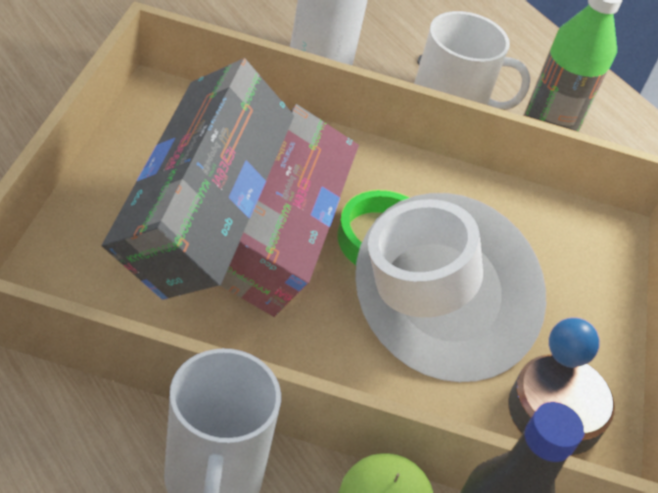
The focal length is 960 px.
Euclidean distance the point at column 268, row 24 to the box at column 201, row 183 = 0.44 m
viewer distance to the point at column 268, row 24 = 1.15 m
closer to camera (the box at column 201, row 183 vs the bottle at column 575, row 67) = the box
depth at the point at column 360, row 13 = 1.03 m
